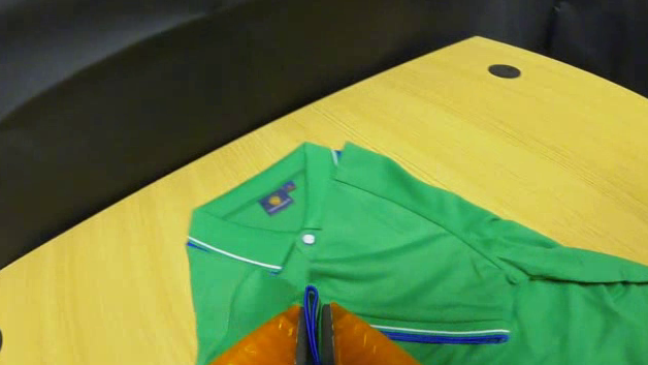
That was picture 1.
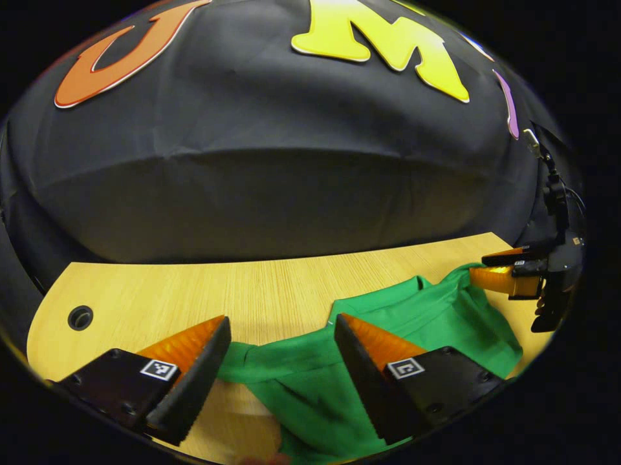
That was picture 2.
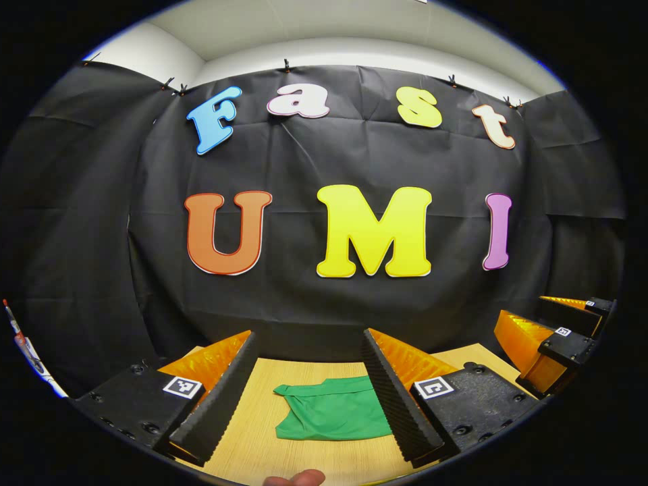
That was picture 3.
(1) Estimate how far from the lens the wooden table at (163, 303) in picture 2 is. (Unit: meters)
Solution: The wooden table at (163, 303) in picture 2 is at a depth of 0.178 metres.
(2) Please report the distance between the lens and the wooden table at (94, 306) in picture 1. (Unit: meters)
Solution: Along the camera's viewing axis, the wooden table at (94, 306) in picture 1 is 0.227 metres out.
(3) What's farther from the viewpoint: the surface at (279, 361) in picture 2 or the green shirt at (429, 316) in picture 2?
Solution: Between the green shirt at (429, 316) in picture 2 and the surface at (279, 361) in picture 2, the one that lies farther from the camera is the green shirt at (429, 316) in picture 2.
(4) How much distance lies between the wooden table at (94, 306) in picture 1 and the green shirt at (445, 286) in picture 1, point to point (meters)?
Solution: The actual distance between the wooden table at (94, 306) in picture 1 and the green shirt at (445, 286) in picture 1 is close to 0.295 metres.
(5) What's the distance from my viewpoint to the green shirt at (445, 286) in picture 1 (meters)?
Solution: Measured from the camera, the green shirt at (445, 286) in picture 1 is 0.201 metres away.
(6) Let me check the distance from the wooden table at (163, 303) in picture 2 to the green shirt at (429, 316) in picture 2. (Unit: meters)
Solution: The straight-line distance between the wooden table at (163, 303) in picture 2 and the green shirt at (429, 316) in picture 2 is 0.311 metres.
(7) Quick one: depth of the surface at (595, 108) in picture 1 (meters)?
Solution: The range from the camera to the surface at (595, 108) in picture 1 is 0.314 metres.
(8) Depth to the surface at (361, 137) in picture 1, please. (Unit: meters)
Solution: The surface at (361, 137) in picture 1 lies at roughly 0.343 metres from the camera.
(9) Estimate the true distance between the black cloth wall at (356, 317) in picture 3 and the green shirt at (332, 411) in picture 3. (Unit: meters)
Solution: The actual distance between the black cloth wall at (356, 317) in picture 3 and the green shirt at (332, 411) in picture 3 is close to 0.311 metres.
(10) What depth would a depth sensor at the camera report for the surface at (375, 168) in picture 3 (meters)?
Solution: Seen from the camera, the surface at (375, 168) in picture 3 lies at a depth of 0.595 metres.
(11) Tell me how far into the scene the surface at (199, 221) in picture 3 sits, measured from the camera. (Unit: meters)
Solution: The z-distance from the camera to the surface at (199, 221) in picture 3 is 0.585 metres.
